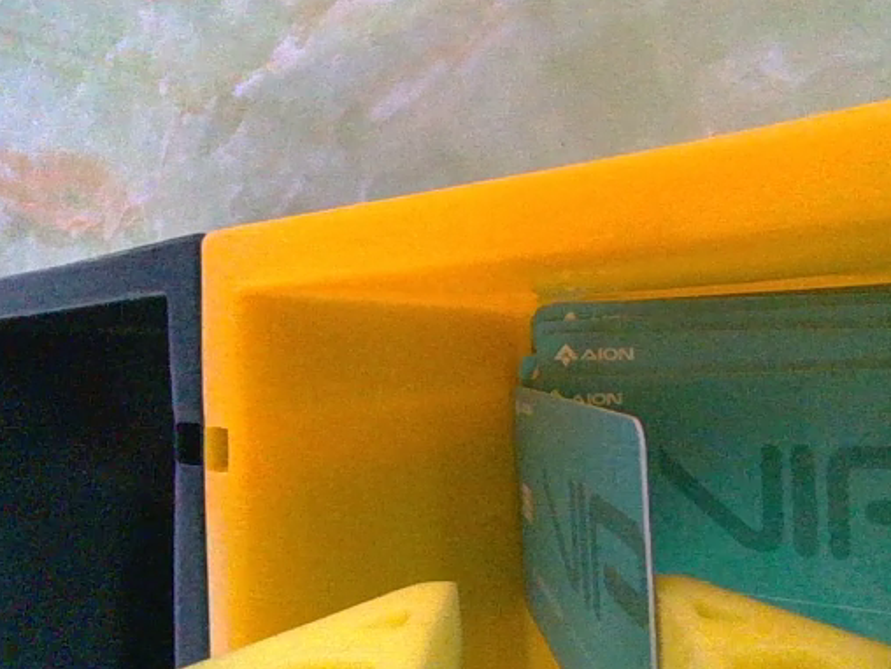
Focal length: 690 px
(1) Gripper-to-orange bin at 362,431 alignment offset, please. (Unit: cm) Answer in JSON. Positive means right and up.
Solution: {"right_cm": -4, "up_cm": 0}
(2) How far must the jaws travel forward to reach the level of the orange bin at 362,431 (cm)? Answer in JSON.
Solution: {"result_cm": 4}
